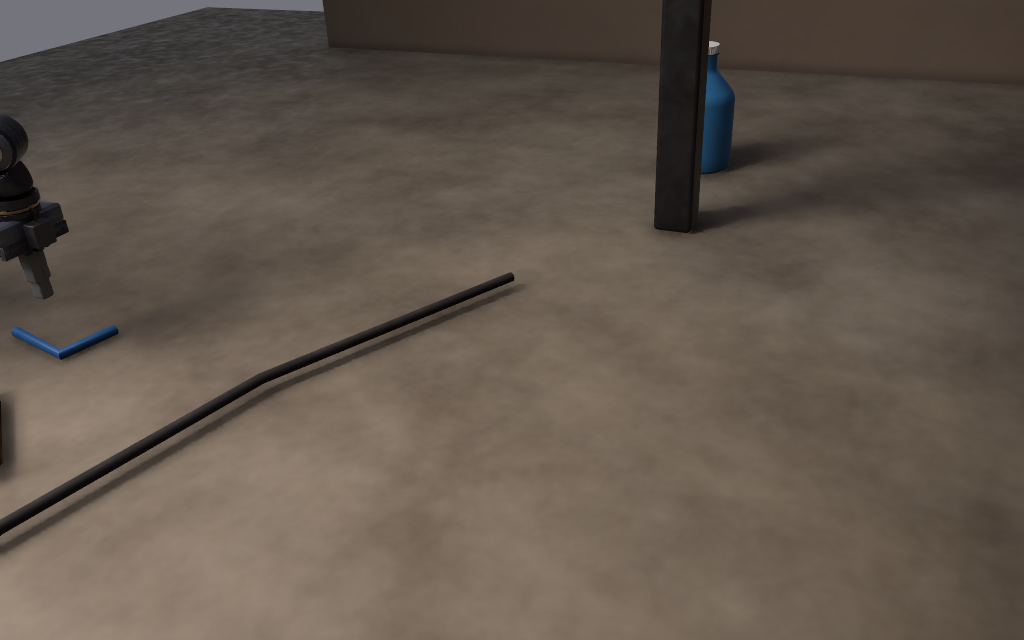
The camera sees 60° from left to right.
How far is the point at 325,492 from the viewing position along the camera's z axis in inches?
40.45

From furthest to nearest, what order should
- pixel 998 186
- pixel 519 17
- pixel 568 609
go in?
pixel 519 17 → pixel 998 186 → pixel 568 609

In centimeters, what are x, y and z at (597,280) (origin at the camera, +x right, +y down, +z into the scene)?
(14.2, -6.6, 147.8)

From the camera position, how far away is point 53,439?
114.3 cm

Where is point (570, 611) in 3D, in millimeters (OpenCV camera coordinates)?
(56, 281, 856)

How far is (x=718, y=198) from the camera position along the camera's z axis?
1.776 m

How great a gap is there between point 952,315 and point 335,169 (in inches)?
51.86

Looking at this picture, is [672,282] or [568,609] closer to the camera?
[568,609]

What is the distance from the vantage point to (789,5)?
2545 mm

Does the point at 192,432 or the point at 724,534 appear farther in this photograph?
the point at 192,432

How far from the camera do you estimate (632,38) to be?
2768mm

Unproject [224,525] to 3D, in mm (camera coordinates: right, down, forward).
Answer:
(-319, 228, 985)

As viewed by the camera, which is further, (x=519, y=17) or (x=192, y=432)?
(x=519, y=17)

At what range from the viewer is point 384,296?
1.459 m

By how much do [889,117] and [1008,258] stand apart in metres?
0.825

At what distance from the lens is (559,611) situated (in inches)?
33.73

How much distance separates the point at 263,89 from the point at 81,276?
129.9 cm

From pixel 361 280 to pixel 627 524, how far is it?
733 millimetres

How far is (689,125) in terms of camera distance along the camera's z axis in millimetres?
1531

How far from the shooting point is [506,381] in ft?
3.998

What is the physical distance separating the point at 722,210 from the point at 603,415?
2.400 feet

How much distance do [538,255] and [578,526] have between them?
702 mm

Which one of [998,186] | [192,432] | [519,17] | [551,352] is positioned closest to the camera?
[192,432]
